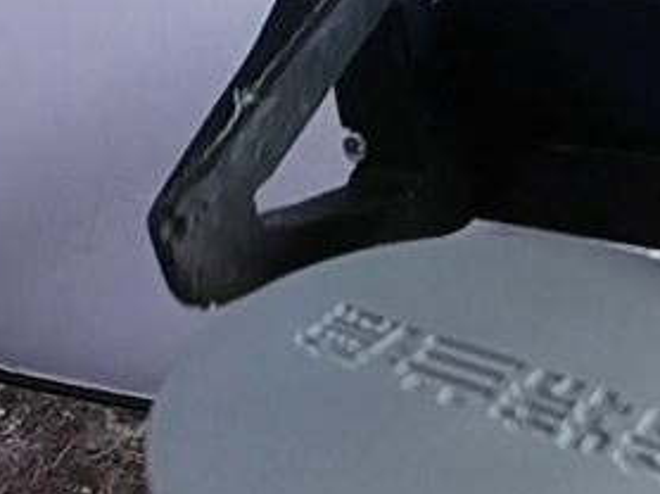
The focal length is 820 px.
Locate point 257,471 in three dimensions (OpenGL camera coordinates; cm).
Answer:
(-0.5, -1.5, -5.2)

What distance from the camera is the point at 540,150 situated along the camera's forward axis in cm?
15.5

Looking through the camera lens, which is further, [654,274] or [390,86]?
[390,86]

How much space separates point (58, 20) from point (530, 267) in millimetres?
587

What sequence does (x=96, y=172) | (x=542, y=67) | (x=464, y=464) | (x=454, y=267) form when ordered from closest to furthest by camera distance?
1. (x=464, y=464)
2. (x=454, y=267)
3. (x=542, y=67)
4. (x=96, y=172)

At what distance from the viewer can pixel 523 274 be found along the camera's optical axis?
6.9cm

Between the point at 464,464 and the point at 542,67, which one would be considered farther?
the point at 542,67

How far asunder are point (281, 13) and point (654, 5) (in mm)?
64

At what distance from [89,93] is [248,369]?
590mm

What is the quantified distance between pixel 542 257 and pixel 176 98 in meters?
0.569

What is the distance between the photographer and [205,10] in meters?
0.583

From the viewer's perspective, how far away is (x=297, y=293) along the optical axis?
0.070 meters

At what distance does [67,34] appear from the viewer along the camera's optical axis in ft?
1.930

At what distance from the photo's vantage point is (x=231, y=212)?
0.377ft

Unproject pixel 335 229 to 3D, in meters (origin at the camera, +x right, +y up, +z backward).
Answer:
(0.001, 0.003, -0.136)

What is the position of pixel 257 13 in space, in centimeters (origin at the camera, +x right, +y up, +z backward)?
(-5.6, 17.0, -58.3)

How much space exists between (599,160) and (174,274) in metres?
0.083

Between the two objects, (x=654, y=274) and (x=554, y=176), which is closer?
(x=654, y=274)

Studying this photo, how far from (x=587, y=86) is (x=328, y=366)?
0.105m

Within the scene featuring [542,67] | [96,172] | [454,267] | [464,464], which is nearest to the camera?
[464,464]

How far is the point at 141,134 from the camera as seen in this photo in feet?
2.044

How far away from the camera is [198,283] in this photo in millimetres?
111

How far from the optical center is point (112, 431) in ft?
2.040
